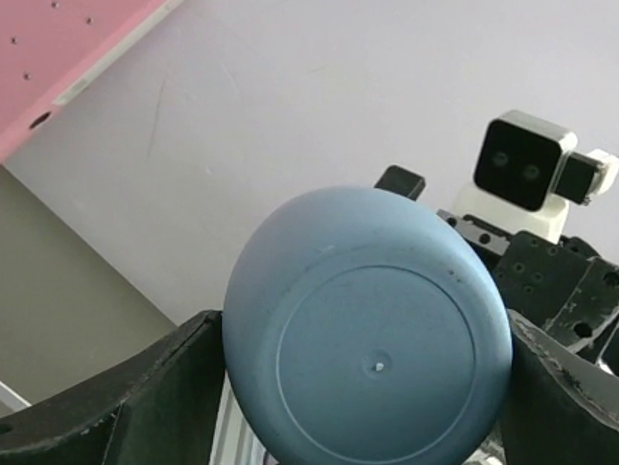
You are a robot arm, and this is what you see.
[request] What's the 3D distance the surface at (590, 317) to the surface at (522, 214) (millimetres)?
[reply] About 76 millimeters.
[request] Can you estimate how far the surface at (203, 118) is from the surface at (399, 114) (millimetres)?
[reply] About 237 millimeters.
[request] Say which is more distant from the camera: the surface at (262, 436) or the surface at (243, 119).
[reply] The surface at (243, 119).
[request] What's the camera's distance to the surface at (493, 233) (millimetres)?
[reply] About 294 millimeters.
[request] Which sits in front relative to the camera, the surface at (590, 317) or the surface at (399, 114)?
[reply] The surface at (590, 317).
[request] How far from the camera would you say the surface at (203, 118) is (millimetres)?
[reply] About 705 millimeters.
